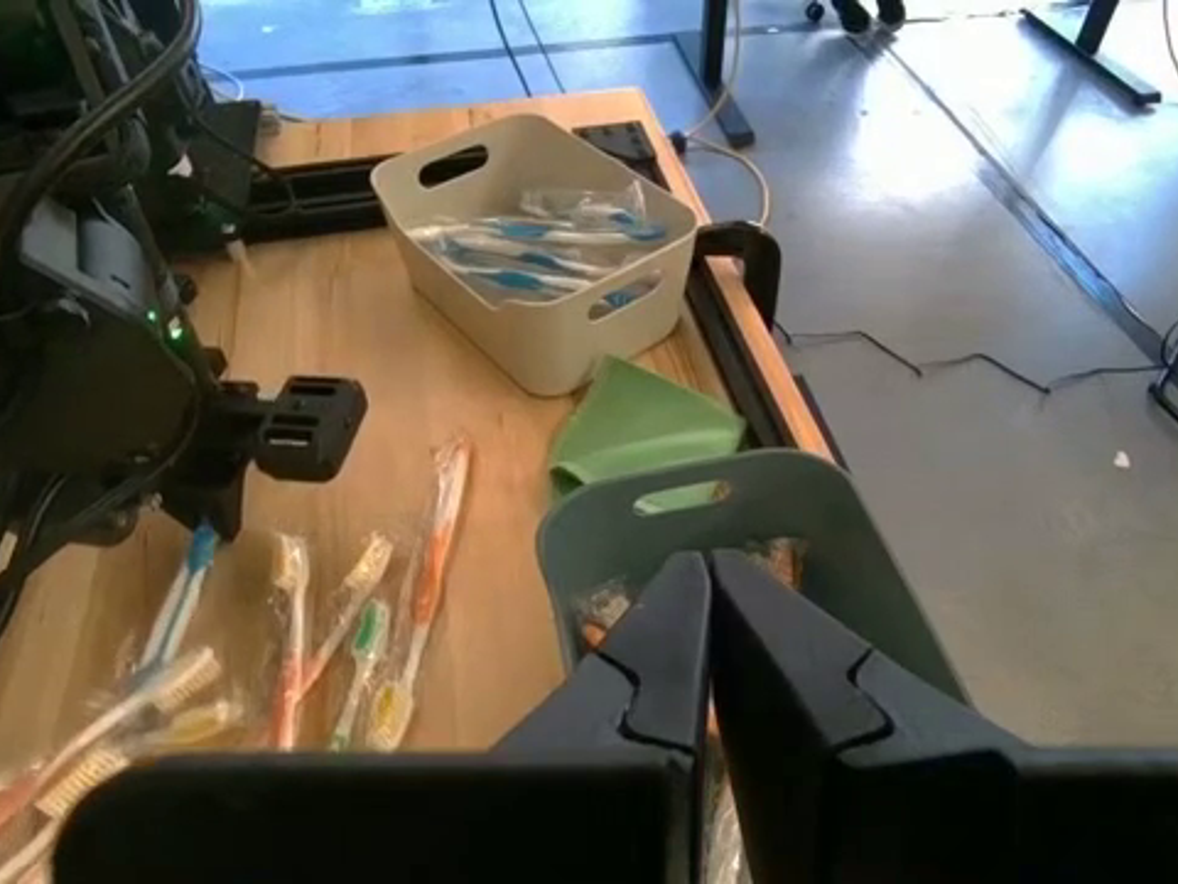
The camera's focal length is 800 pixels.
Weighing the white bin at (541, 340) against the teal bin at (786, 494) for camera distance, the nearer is the teal bin.
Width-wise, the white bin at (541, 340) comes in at 6.0in.
